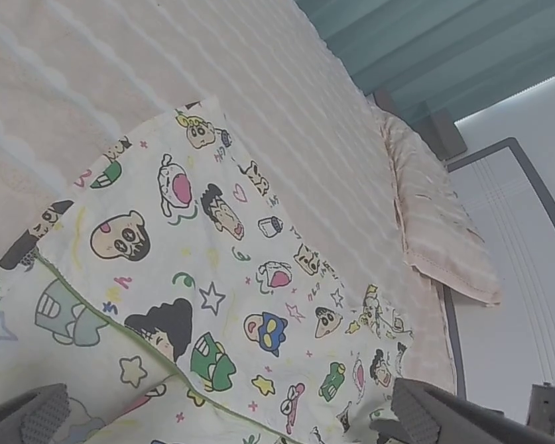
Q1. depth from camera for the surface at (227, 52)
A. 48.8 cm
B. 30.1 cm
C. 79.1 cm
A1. A

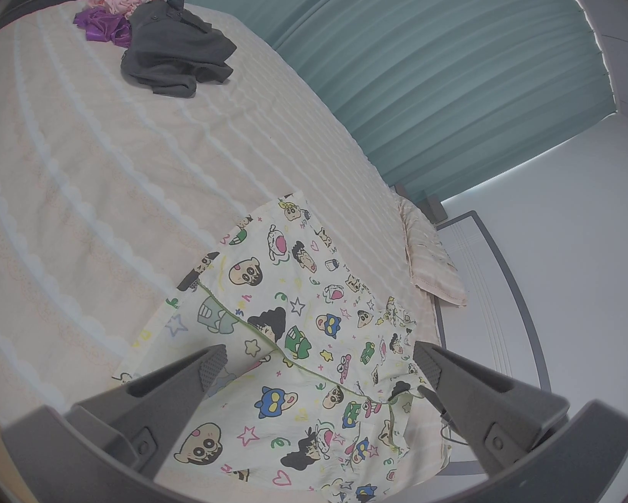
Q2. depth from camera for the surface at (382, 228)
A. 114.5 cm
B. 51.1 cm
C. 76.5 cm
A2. C

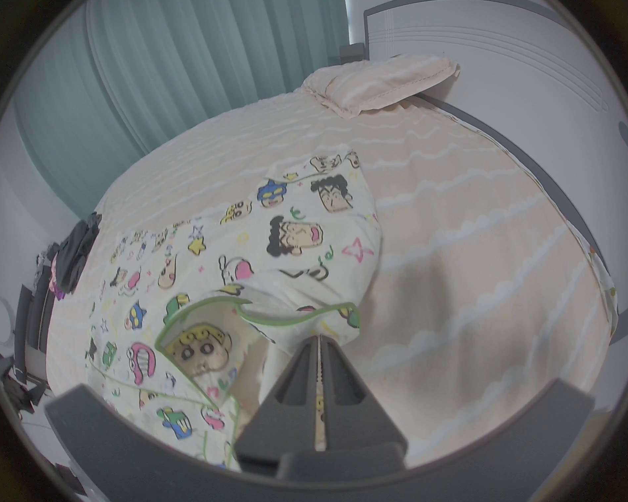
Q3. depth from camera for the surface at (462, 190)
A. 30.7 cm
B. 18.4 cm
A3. B

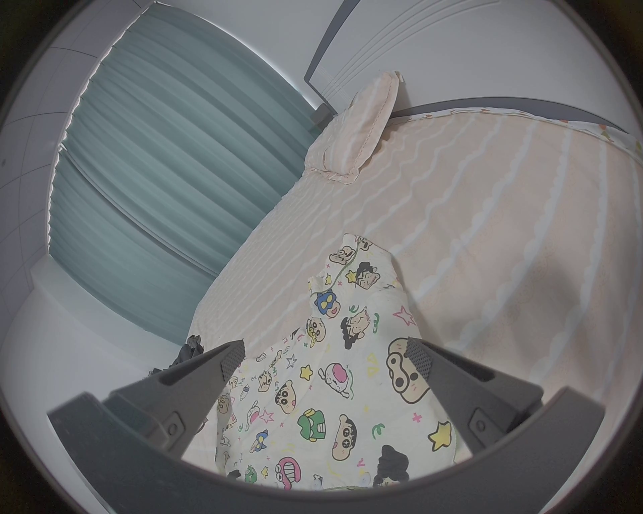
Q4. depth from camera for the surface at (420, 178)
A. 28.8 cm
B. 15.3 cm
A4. A

